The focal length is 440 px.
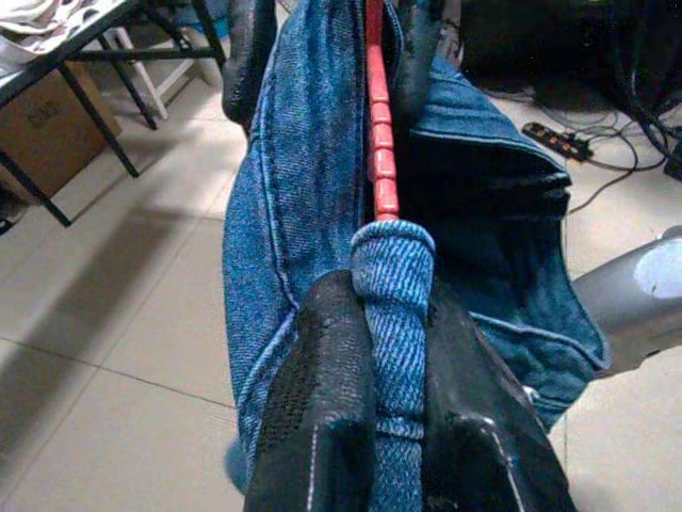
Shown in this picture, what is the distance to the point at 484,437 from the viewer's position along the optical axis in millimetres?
55

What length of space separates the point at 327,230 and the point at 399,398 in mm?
60

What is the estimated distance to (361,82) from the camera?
0.421 ft

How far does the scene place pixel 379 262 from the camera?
7.3cm

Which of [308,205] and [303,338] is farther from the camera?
[308,205]

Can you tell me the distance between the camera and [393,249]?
0.074 meters

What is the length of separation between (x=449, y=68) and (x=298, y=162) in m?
0.086

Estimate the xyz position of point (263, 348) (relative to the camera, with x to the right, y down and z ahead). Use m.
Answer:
(-0.018, 0.020, 0.097)

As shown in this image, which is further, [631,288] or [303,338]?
[631,288]

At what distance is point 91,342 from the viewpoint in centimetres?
106.7

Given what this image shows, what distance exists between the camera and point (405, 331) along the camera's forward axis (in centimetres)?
6.9

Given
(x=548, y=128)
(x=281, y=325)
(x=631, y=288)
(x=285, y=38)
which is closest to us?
(x=281, y=325)

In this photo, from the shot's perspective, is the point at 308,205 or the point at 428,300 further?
the point at 308,205

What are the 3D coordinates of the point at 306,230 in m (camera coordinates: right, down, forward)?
(-0.010, -0.007, 0.113)

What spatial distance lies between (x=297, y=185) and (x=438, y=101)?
0.066m

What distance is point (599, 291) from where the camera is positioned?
345 millimetres

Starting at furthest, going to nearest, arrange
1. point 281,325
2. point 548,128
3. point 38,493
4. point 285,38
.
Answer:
point 548,128, point 38,493, point 285,38, point 281,325

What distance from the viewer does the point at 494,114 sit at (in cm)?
15.3

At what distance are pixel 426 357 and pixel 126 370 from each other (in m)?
1.108

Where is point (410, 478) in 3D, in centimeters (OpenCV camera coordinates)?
(1.0, 3.2, 6.2)

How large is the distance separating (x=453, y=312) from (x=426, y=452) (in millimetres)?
24

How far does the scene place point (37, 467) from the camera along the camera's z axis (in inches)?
35.74
